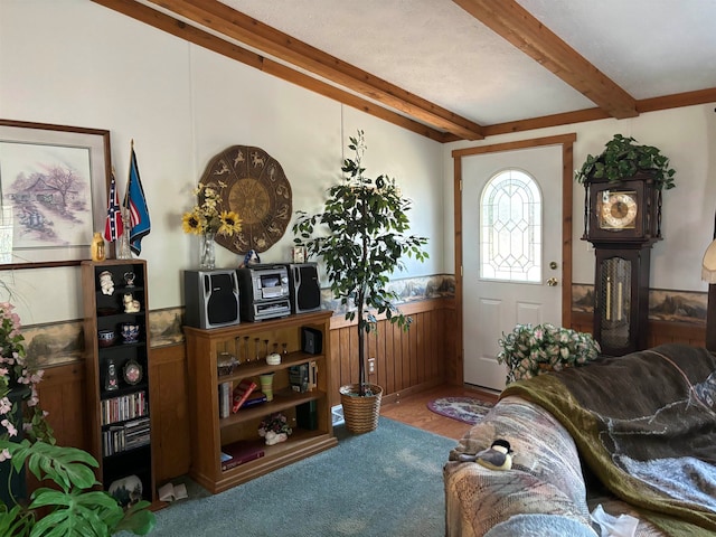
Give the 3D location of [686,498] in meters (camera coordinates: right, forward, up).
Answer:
(1.18, 1.97, -0.82)

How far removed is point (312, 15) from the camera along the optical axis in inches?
113

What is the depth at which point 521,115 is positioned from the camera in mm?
4293

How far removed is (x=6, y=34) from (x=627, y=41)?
10.1 ft

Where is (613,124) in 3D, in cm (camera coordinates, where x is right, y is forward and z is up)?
(183, 393, 103)

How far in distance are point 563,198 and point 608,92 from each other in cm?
97

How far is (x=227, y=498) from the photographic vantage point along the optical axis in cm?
300

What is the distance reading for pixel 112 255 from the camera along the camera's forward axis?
2.97m

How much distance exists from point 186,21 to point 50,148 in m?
1.08

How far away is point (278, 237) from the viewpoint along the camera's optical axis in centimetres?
371

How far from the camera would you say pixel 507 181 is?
14.9ft

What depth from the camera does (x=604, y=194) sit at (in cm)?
360

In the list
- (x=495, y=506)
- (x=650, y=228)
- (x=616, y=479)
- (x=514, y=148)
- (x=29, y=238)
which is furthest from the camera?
(x=514, y=148)

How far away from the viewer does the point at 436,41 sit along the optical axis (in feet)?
10.1

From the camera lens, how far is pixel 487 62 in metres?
3.31

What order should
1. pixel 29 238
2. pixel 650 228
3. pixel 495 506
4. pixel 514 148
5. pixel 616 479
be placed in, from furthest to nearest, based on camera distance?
1. pixel 514 148
2. pixel 650 228
3. pixel 29 238
4. pixel 616 479
5. pixel 495 506

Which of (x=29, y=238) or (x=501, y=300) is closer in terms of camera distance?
(x=29, y=238)

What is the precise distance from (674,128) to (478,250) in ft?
5.64

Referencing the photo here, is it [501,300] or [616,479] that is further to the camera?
[501,300]

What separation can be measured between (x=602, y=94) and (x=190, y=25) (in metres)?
2.53

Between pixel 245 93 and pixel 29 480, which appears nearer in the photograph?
pixel 29 480

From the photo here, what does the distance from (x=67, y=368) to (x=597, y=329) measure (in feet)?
10.7

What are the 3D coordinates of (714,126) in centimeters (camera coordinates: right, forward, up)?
(225, 347, 89)
